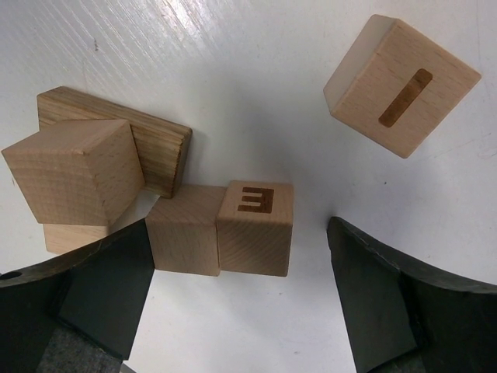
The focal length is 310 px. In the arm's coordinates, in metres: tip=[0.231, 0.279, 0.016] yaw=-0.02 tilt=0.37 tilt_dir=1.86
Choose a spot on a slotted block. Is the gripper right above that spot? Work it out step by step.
Slotted block: pixel (256, 213)
Spot straight below the gripper: (243, 222)
Gap right in the picture ≈ 0.009 m
Gap up in the picture ≈ 0.019 m
Picture right, in the arm's axes = (cos(yaw), sin(yaw)) = (cos(-0.02), sin(-0.02)) = (1.000, -0.020)
Picture up, in the arm's axes = (-sin(yaw), cos(yaw)) = (0.020, 1.000)
Move = gap right · picture right + gap up · picture up = 0.009 · (1.000, -0.020) + 0.019 · (0.020, 1.000) = (0.009, 0.019) m
Goal = tip + move = (0.231, 0.279) + (0.009, 0.019) = (0.240, 0.298) m
Distance to move = √(0.009² + 0.019²) = 0.021 m
Lined up (within 0.02 m)? 0.021 ≥ 0.02, so no
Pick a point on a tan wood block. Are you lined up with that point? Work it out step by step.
Tan wood block: pixel (397, 83)
Spot straight below the gripper: (243, 222)
Gap right in the picture ≈ 0.050 m
Gap up in the picture ≈ 0.073 m
Picture right, in the arm's axes = (cos(yaw), sin(yaw)) = (cos(-0.02), sin(-0.02)) = (1.000, -0.020)
Picture up, in the arm's axes = (-sin(yaw), cos(yaw)) = (0.020, 1.000)
Move = gap right · picture right + gap up · picture up = 0.050 · (1.000, -0.020) + 0.073 · (0.020, 1.000) = (0.051, 0.072) m
Goal = tip + move = (0.231, 0.279) + (0.051, 0.072) = (0.282, 0.351) m
Distance to move = √(0.051² + 0.072²) = 0.088 m
Lined up (within 0.02 m)? 0.088 ≥ 0.02, so no
